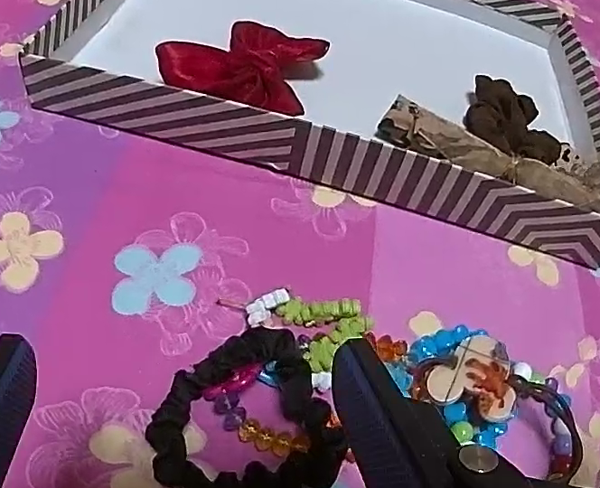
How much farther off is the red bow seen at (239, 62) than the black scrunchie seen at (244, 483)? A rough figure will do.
11 centimeters

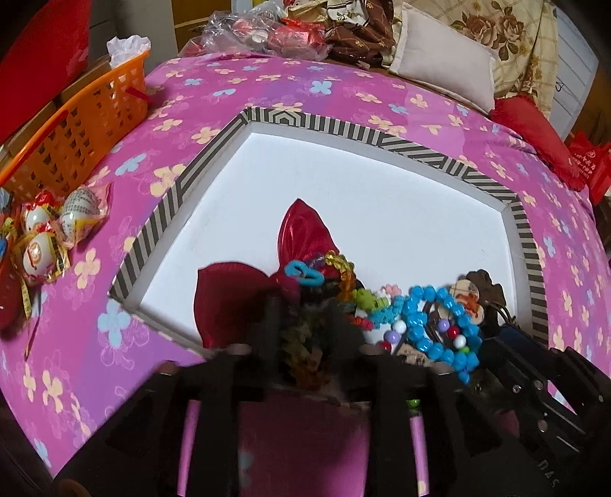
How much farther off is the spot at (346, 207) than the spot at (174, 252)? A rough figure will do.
3 centimeters

